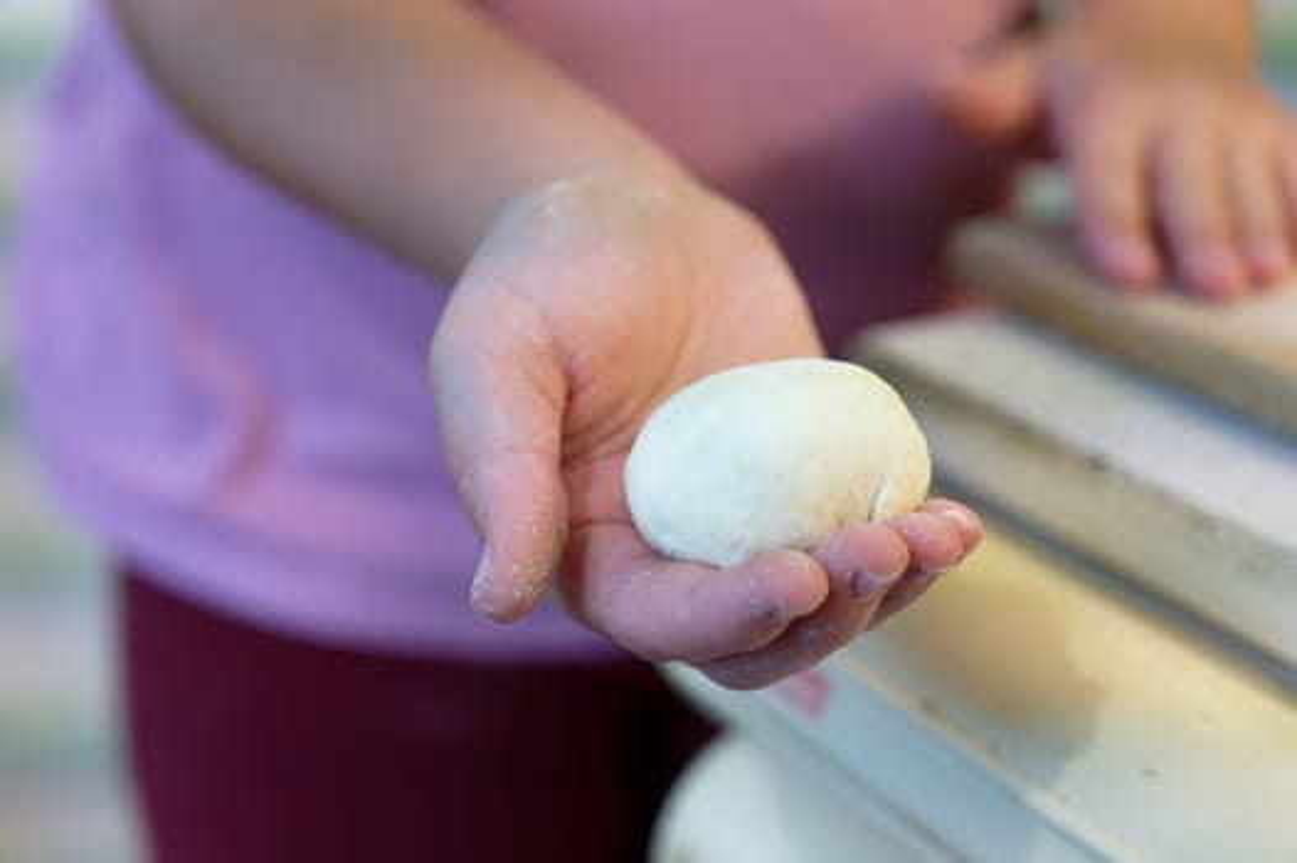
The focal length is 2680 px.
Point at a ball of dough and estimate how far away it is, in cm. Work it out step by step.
Position in the image: (773, 459)
Edges: (627, 491), (918, 430)
Apparent span = sqrt((918 - 627)**2 + (491 - 430)**2) = 297 px
Real span ~ 5.8 cm
Depth = focal length * real span / apparent span = 2680 * 5.8 / 297 = 52.3 cm
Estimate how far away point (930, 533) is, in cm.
46.9
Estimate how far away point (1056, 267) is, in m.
0.67
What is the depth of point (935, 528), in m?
0.47
